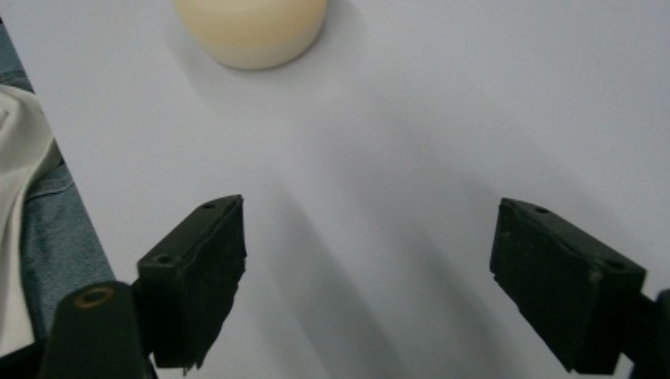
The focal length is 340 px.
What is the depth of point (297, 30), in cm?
14.3
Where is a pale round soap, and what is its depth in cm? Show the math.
Pixel: (255, 33)
Opposite edges: (193, 34), (316, 34)
Span in pixels = 316 - 193 = 123 px
Real span ≈ 5.2 cm
Depth = focal length · real span / span in pixels = 340 · 5.2 / 123 = 14.4 cm
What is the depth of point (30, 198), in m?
0.243
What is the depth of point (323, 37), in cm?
16.2
